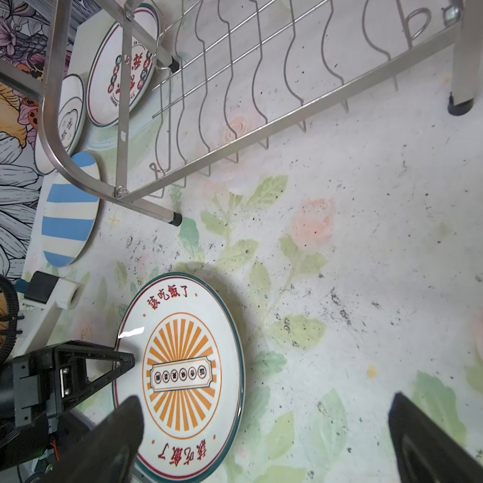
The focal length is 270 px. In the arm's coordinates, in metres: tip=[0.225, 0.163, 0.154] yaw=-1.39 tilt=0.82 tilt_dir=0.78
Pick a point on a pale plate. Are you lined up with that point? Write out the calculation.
Pale plate: pixel (177, 327)
Going straight down, the gripper lands at: (361, 351)
Offset right in the image ≈ -0.209 m
Offset up in the image ≈ 0.010 m
Image right, in the arm's axes = (cos(yaw), sin(yaw)) = (cos(-1.39), sin(-1.39)) = (0.180, -0.984)
Image up, in the arm's axes = (-sin(yaw), cos(yaw)) = (0.984, 0.180)
Move = offset right × image right + offset up × image up = -0.209 × (0.180, -0.984) + 0.010 × (0.984, 0.180) = (-0.028, 0.207) m
Goal = tip + move = (0.225, 0.163) + (-0.028, 0.207) = (0.197, 0.370) m
Length of the move = √((-0.028)² + 0.207²) = 0.209 m
Lined up (within 0.02 m)? 0.209 ≥ 0.02, so no
